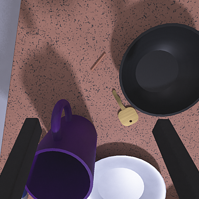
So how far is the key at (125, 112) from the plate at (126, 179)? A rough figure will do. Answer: roughly 12 cm
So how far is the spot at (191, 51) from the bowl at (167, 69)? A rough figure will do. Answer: roughly 3 cm
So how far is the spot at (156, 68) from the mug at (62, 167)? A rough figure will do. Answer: roughly 19 cm
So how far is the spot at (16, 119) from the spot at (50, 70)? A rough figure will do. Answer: roughly 10 cm
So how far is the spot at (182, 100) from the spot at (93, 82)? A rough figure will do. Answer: roughly 12 cm
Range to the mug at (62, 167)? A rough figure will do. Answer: Estimated at 21 cm.
